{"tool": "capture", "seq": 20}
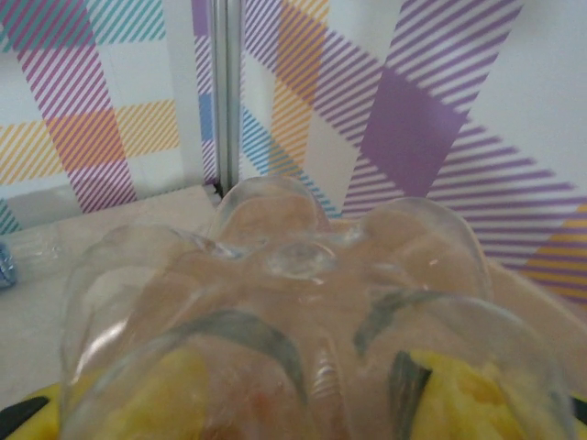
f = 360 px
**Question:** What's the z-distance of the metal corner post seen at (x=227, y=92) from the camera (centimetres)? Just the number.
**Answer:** 55.8

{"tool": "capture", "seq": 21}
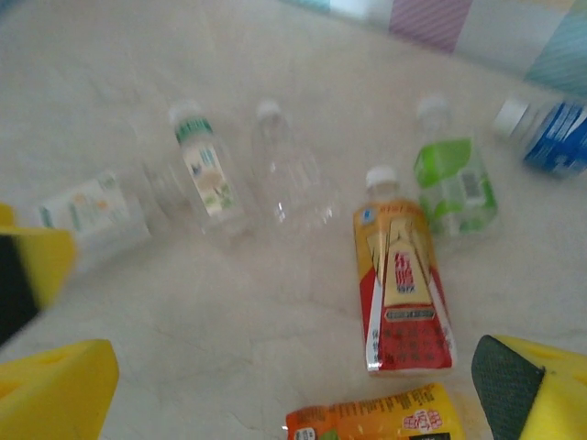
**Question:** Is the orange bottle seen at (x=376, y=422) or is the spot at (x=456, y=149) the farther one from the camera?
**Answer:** spot at (x=456, y=149)

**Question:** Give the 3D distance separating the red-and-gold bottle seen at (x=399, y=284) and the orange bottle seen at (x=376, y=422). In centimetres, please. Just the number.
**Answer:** 10.0

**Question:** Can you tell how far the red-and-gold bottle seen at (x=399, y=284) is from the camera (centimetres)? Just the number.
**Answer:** 27.8

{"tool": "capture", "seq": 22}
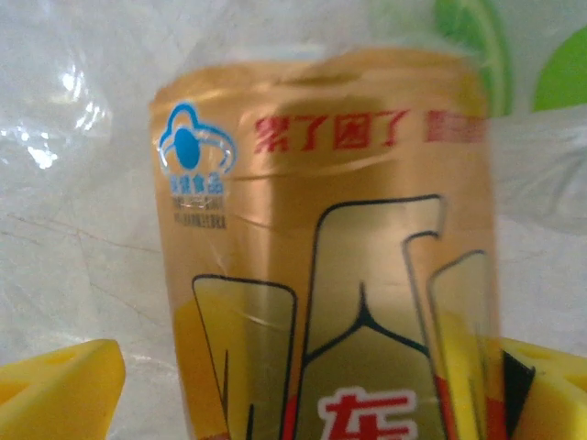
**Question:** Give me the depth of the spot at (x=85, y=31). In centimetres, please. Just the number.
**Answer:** 9.9

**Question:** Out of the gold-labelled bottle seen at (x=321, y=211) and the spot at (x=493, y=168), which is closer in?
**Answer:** gold-labelled bottle seen at (x=321, y=211)

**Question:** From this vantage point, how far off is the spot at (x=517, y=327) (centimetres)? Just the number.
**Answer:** 12.7

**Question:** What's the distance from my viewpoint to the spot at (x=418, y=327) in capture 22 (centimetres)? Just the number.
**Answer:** 5.3

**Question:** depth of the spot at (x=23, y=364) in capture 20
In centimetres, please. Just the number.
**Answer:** 41.7

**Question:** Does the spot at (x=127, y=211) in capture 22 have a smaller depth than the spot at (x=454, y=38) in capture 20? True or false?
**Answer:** true

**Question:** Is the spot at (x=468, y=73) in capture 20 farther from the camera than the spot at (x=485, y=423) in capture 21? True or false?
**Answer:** false

